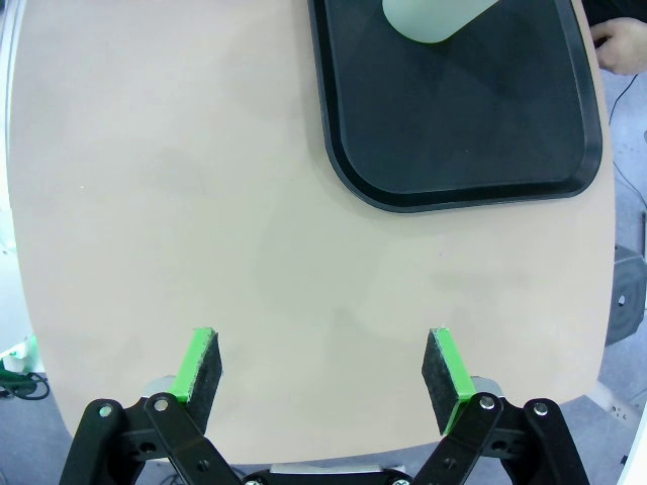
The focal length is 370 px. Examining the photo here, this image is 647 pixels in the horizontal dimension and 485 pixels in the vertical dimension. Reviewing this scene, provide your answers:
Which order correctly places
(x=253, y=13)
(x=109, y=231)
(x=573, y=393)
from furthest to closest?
(x=573, y=393)
(x=109, y=231)
(x=253, y=13)

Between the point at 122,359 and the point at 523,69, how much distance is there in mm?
453

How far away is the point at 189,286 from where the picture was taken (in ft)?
0.942

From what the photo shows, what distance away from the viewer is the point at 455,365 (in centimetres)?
10.6

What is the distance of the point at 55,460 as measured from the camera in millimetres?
1233

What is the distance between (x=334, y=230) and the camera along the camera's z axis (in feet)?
0.941

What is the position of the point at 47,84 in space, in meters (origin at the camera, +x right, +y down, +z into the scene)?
(-0.267, -0.161, 0.250)

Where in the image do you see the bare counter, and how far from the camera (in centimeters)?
(153, 202), 27.5 centimeters

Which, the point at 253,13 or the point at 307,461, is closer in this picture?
the point at 253,13

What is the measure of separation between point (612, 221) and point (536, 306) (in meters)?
0.130

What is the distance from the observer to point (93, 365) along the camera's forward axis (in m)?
0.293

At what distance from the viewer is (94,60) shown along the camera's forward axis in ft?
0.823

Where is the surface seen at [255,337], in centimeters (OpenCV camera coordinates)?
(-5.9, 7.2, 29.7)

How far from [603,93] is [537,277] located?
8.39 inches

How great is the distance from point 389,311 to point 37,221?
337mm

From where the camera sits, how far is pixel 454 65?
0.867 ft

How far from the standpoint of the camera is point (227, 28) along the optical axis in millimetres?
255

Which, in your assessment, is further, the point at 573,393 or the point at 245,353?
the point at 573,393
